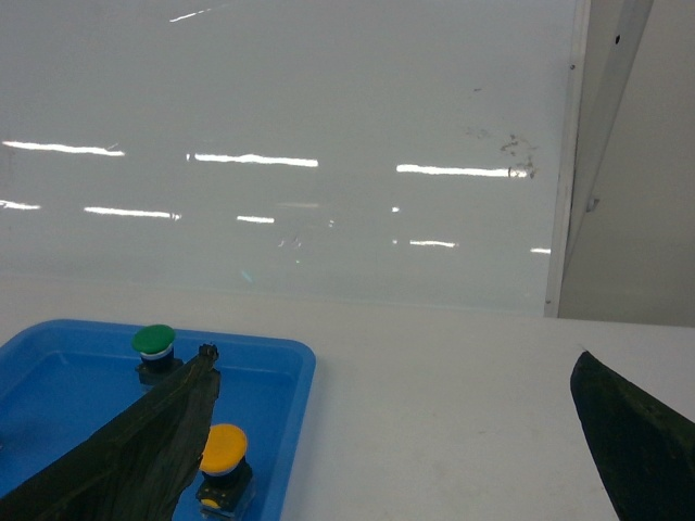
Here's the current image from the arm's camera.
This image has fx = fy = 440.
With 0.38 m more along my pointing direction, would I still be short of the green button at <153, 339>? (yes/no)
no

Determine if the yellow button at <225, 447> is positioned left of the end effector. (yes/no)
yes

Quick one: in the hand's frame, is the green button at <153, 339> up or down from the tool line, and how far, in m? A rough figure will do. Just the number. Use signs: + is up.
-0.19

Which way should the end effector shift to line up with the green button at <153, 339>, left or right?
left

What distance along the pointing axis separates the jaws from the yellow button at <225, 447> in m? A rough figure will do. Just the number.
0.13

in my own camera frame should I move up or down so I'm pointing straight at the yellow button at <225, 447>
down

